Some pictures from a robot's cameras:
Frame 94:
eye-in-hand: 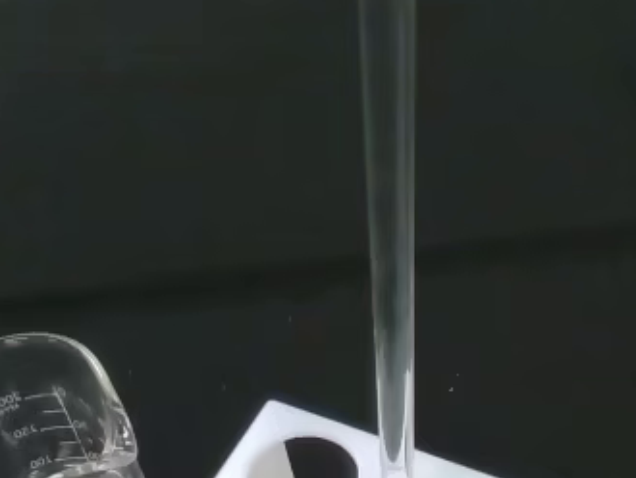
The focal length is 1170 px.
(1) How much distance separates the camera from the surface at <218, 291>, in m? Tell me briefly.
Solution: Roughly 0.51 meters.
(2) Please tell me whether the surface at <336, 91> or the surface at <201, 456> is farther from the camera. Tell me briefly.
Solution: The surface at <336, 91>, by depth.
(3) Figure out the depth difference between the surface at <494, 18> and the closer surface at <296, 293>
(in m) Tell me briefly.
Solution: Roughly 0.14 meters.
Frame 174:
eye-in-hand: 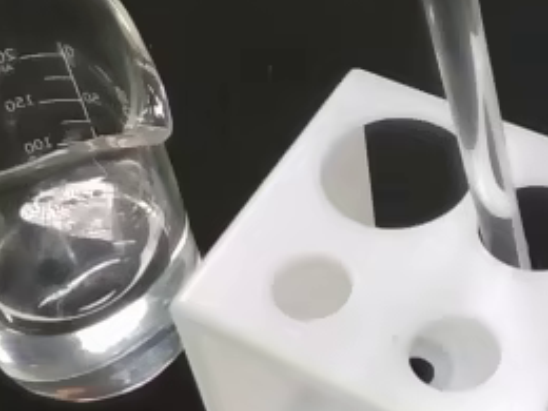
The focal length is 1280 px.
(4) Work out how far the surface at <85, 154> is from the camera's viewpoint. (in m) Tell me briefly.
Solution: 0.27 meters from the camera.
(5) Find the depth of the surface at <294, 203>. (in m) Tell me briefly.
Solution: Estimated at 0.26 meters.
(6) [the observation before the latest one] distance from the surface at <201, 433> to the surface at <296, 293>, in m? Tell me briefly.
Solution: Close to 0.08 meters.
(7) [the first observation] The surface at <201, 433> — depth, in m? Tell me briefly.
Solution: Roughly 0.46 meters from the viewpoint.
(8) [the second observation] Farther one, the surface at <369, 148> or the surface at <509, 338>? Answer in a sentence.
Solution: The surface at <369, 148> is further.
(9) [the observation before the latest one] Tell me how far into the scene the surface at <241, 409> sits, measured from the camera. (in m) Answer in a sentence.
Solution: I'd estimate 0.46 meters.
